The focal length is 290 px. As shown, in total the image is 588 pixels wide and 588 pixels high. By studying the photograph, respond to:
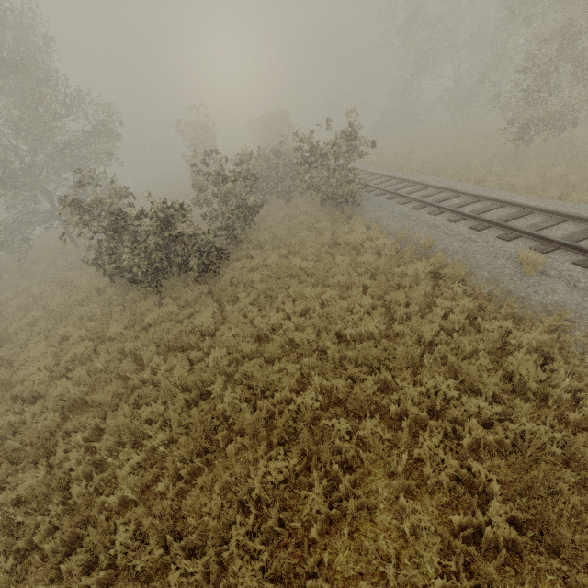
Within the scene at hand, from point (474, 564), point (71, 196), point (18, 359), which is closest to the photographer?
point (474, 564)

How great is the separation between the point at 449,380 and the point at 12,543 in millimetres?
7516

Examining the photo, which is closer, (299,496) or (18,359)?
(299,496)

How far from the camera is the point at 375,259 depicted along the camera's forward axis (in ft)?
32.3

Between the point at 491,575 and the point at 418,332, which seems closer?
the point at 491,575

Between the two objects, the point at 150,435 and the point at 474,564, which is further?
the point at 150,435

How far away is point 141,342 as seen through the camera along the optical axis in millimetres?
8375

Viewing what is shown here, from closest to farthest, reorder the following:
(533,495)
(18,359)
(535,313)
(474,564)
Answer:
(474,564), (533,495), (535,313), (18,359)

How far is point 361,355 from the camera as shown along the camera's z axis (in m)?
6.05

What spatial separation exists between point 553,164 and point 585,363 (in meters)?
13.8

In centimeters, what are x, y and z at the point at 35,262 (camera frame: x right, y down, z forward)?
(-1680, -206, 1909)

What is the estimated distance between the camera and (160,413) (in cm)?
636

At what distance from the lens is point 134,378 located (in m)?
7.60

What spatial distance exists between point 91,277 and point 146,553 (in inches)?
580

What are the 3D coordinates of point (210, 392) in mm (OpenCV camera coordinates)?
(-1938, 2302, 6852)

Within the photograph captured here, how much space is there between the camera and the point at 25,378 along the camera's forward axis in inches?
328

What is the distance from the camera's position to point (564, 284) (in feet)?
21.4

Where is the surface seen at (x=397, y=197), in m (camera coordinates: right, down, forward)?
(4.78, -4.44, 13.59)

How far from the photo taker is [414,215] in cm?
1149

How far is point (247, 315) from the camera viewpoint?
29.2 feet

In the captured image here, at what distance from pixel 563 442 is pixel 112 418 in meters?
8.06
